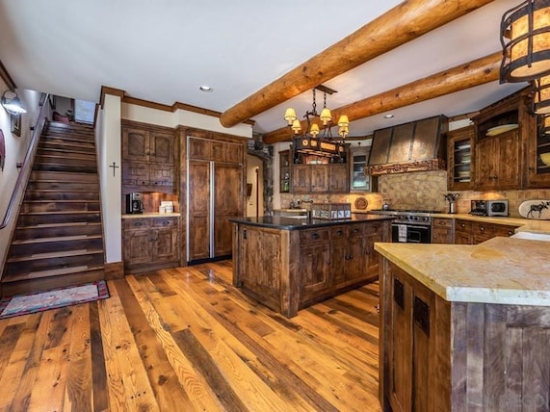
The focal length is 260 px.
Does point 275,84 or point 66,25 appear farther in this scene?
point 275,84

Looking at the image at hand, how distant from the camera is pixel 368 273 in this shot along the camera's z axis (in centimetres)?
357

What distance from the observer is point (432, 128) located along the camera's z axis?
488 cm

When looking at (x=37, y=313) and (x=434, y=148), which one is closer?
(x=37, y=313)

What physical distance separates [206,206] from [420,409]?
14.2 feet

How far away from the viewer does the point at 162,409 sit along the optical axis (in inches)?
60.5

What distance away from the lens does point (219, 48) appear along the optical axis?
9.03ft

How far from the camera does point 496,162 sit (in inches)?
154

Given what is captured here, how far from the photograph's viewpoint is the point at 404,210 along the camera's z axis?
215 inches

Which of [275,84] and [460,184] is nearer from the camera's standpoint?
[275,84]

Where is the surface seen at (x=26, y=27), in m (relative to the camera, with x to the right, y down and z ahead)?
(-2.35, -1.69, 2.50)

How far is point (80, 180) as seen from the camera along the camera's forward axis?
512 cm

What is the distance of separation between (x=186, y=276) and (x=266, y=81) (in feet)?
10.1

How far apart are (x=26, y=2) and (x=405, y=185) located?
6.21 meters

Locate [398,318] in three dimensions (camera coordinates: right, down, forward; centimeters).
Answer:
(62, 56, 130)

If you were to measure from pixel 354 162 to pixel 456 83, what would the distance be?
3451mm

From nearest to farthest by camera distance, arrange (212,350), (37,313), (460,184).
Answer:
1. (212,350)
2. (37,313)
3. (460,184)

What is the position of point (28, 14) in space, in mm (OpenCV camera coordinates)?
(-2164, -1680, 2322)

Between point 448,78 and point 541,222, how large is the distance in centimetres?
211

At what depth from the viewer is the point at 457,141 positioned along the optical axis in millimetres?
4692

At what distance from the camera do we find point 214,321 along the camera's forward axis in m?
2.60

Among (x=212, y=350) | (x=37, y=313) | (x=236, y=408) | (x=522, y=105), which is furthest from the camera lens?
(x=522, y=105)

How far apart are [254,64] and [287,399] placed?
3.23 m
